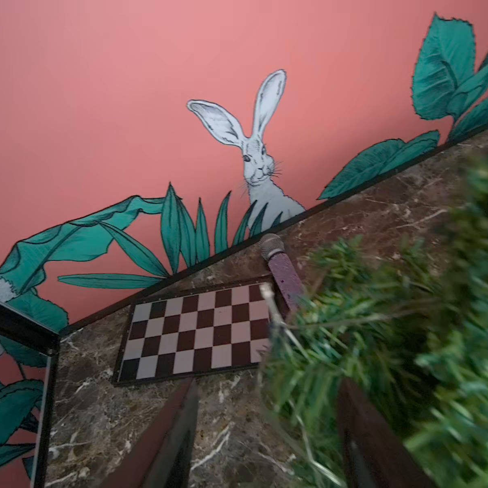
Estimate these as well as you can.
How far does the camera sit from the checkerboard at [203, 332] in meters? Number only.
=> 0.46
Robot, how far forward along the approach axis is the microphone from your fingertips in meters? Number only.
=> 0.39
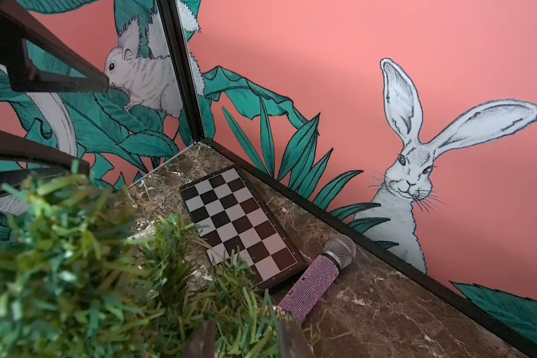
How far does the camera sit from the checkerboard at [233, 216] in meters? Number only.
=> 0.53
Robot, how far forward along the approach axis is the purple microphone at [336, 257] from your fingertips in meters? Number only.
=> 0.28
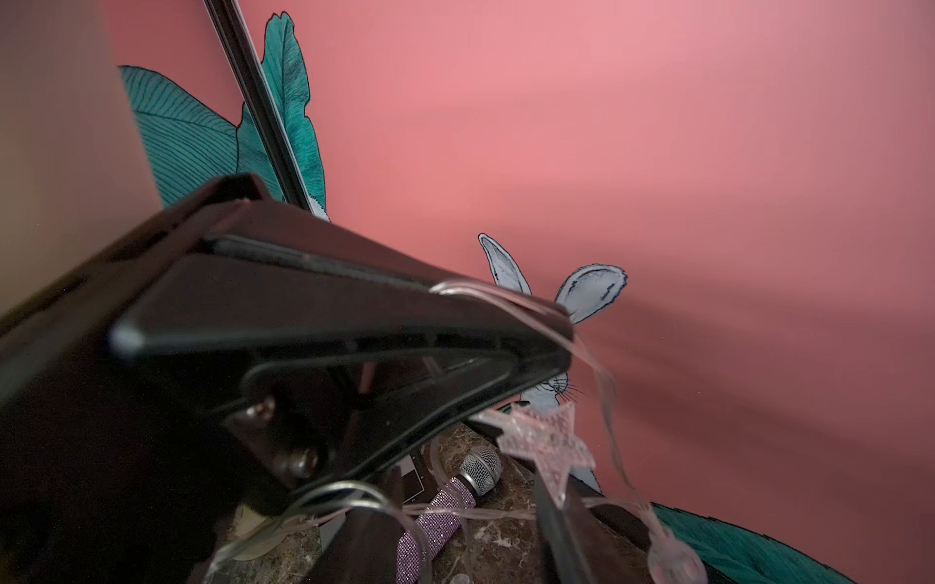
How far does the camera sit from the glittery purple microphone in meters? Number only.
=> 0.40
